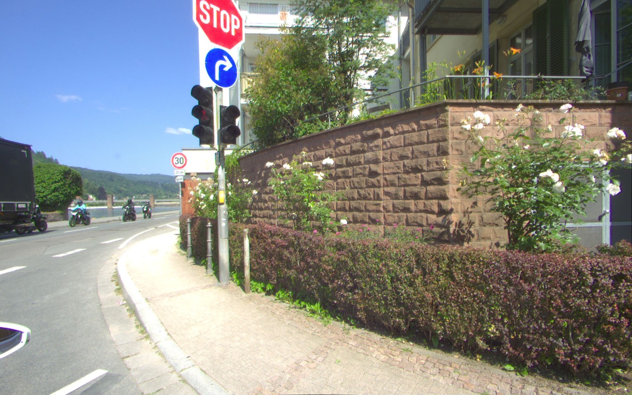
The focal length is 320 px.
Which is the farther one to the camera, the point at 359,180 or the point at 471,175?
the point at 359,180

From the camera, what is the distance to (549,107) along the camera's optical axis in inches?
167

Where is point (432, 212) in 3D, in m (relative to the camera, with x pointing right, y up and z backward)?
(1.54, -0.11, -4.31)

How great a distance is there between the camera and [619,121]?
4308 mm

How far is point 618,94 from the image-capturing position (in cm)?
433

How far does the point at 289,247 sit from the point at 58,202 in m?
28.8

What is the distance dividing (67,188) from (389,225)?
95.2 ft

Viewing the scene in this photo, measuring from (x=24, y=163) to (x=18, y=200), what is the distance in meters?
1.75

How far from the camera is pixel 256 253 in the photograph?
4.85 metres

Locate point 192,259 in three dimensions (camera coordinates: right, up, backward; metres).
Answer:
(-2.70, -1.17, -7.02)

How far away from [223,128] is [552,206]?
416 centimetres

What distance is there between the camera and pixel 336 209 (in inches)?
220

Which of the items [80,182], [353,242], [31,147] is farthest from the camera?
[80,182]

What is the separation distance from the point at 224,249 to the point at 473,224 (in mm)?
3637

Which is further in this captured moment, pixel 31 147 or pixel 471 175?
pixel 31 147

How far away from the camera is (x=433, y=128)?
168 inches

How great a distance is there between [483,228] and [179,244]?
28.3ft

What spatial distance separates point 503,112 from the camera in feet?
13.8

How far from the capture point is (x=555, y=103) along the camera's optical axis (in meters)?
4.20

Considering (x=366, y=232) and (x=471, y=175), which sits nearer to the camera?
(x=471, y=175)

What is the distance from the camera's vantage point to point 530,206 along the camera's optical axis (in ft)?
9.32

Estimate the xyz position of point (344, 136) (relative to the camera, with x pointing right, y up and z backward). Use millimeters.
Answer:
(465, 1079, -5443)

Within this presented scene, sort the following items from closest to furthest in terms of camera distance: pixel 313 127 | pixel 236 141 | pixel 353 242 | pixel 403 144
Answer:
pixel 353 242 < pixel 403 144 < pixel 236 141 < pixel 313 127
